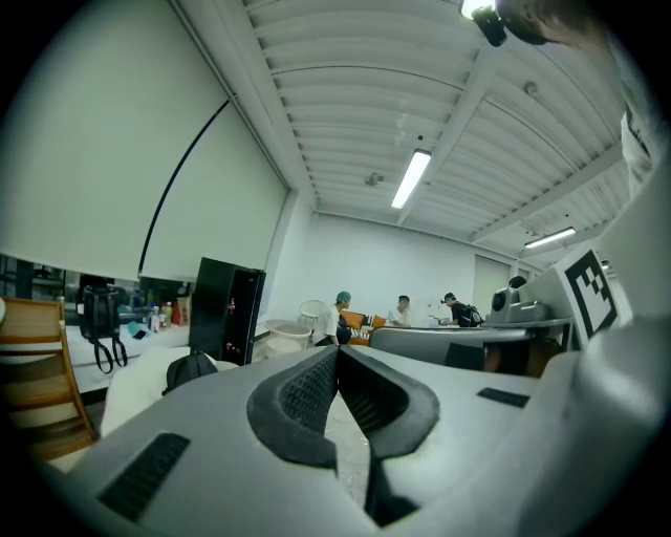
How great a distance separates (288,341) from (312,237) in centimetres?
225.9

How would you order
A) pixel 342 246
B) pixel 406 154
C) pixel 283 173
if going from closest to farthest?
pixel 406 154
pixel 283 173
pixel 342 246

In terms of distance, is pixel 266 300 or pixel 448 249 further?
pixel 448 249

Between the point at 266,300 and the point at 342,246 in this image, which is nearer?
the point at 266,300

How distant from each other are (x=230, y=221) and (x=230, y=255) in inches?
14.81

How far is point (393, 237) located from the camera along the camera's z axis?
3289mm

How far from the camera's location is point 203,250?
1224 mm

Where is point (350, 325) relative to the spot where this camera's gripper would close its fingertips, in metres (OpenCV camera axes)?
(0.240, 1.076, 2.819)

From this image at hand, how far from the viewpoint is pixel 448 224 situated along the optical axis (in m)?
3.020

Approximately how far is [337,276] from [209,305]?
2442 millimetres

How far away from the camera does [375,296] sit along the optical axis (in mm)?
3102

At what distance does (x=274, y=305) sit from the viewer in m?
2.442

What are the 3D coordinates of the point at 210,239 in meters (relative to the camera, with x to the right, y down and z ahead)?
(-1.224, -0.263, 1.272)

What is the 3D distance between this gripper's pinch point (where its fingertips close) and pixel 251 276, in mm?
1412

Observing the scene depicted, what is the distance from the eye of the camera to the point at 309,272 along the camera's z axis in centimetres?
325.2

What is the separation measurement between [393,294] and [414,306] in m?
0.519

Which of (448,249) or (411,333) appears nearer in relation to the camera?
(411,333)

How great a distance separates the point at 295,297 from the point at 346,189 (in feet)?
7.739

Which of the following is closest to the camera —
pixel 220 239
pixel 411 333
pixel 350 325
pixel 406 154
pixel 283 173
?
pixel 411 333

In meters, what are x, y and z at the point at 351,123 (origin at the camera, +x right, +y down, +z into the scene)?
(0.159, -1.640, 1.437)

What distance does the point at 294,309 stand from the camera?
3.101 metres

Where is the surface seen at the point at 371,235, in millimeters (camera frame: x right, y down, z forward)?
(728, -677, 3321)

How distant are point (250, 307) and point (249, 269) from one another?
0.364m

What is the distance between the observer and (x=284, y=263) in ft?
8.449

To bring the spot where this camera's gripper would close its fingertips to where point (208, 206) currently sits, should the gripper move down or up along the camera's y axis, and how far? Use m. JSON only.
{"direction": "up", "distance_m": 0.611}

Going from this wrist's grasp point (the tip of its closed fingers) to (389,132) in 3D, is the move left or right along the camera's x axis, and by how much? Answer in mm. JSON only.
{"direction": "right", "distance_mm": 582}

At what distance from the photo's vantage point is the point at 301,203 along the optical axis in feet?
9.115
